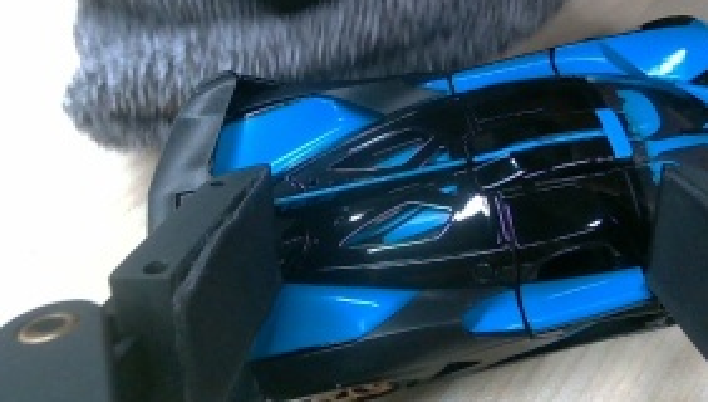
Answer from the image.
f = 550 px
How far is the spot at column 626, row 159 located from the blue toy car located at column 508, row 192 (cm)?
~2.5 centimeters
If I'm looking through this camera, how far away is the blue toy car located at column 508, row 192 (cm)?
~10.4 centimeters
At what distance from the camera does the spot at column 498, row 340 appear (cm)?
~10.0 centimeters
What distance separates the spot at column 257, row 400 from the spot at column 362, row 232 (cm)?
~3.4 centimeters
